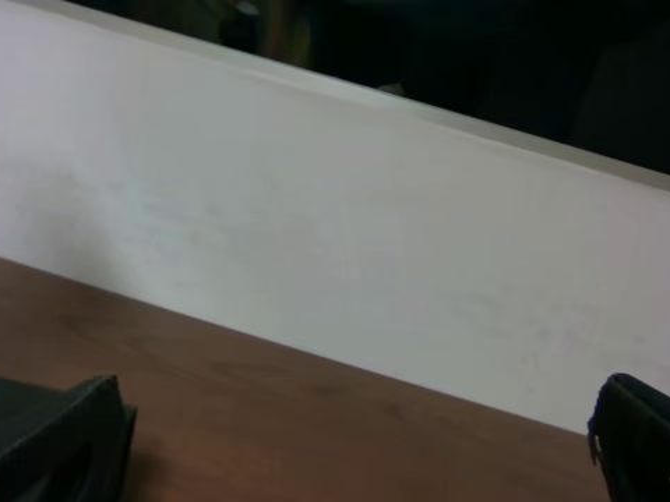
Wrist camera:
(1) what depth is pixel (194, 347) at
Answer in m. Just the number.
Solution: 0.589
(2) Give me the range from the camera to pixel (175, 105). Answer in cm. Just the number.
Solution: 59.8
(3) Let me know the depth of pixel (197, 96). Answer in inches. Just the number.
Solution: 23.4
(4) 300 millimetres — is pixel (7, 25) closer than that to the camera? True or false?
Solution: False
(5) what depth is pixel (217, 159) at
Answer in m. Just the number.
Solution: 0.609
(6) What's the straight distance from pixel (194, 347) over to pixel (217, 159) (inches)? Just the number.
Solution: 9.9
